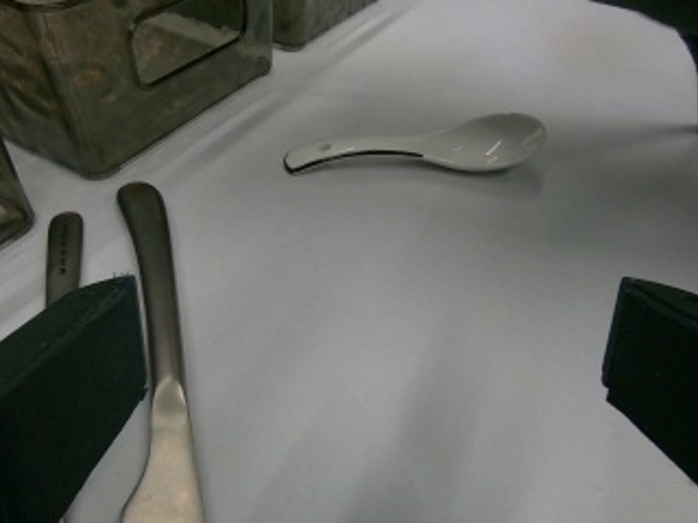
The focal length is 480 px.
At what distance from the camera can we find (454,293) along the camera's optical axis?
0.651 ft

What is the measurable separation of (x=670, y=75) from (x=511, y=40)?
12.4cm

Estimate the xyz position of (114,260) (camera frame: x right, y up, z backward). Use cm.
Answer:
(-9.5, 0.0, -18.7)

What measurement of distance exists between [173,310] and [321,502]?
0.279 ft

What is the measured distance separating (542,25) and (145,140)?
1.179 feet

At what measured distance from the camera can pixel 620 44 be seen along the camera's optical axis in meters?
0.407

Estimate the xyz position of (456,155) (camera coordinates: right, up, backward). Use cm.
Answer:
(5.8, 5.7, -25.6)

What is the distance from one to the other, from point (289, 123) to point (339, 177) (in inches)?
2.15

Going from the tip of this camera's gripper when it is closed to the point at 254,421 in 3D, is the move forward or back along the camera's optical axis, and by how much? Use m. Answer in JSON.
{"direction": "forward", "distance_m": 0.037}

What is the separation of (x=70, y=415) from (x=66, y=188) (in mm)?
184

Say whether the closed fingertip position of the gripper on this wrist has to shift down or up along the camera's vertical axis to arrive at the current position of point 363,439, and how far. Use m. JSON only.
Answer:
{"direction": "down", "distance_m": 0.049}

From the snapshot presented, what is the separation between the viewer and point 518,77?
13.46 inches

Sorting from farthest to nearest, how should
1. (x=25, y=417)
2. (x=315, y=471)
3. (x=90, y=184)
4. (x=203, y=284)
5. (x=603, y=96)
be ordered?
(x=603, y=96), (x=90, y=184), (x=203, y=284), (x=315, y=471), (x=25, y=417)

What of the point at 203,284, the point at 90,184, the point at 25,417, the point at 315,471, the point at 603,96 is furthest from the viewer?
the point at 603,96

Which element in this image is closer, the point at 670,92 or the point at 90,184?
the point at 90,184

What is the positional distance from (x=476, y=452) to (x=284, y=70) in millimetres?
258

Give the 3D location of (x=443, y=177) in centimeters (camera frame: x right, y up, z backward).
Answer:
(5.0, 4.4, -25.1)

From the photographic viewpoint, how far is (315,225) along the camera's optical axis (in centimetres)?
21.5

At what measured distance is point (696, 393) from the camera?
0.229 feet

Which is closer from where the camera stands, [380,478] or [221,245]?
[380,478]

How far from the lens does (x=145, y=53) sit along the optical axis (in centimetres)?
20.8

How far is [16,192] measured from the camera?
0.181m

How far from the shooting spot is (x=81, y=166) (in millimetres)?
212

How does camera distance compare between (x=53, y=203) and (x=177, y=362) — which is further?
(x=53, y=203)

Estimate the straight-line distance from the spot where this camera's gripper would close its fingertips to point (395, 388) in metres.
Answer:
0.064

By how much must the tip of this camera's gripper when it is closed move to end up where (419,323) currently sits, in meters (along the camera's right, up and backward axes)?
(0.022, -0.017, -0.071)

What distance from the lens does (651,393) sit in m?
0.076
